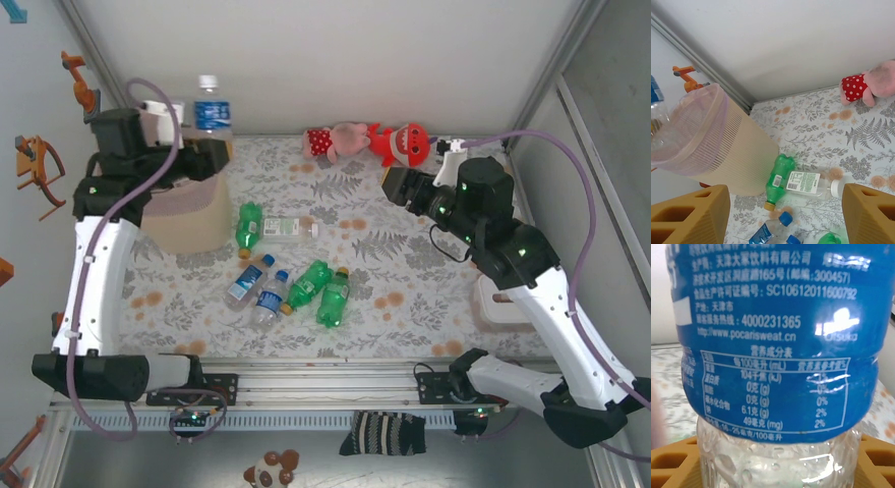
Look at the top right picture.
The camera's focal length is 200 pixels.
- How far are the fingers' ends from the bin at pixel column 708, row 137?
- Roughly 16 in.
